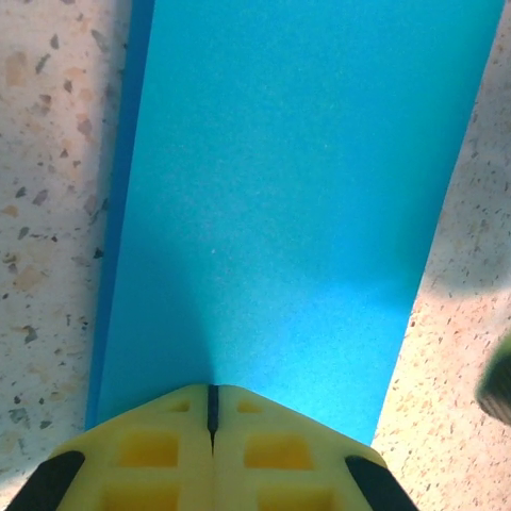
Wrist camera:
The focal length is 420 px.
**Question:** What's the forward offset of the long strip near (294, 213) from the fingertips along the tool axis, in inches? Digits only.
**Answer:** 1.0

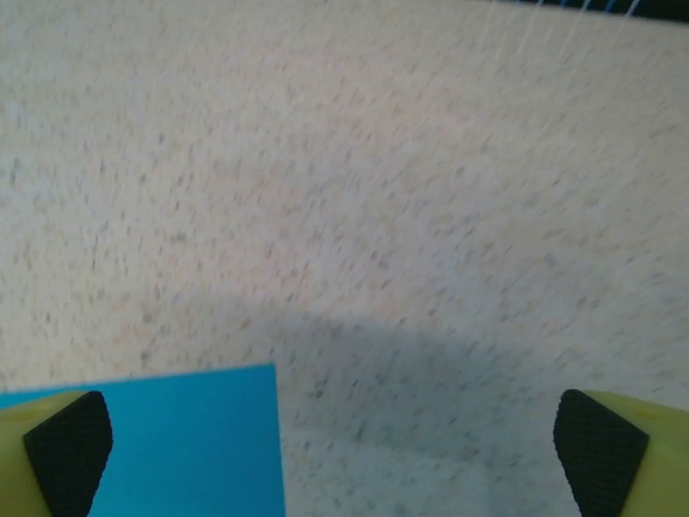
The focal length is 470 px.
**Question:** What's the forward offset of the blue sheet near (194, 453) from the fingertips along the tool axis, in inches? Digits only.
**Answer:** 2.0

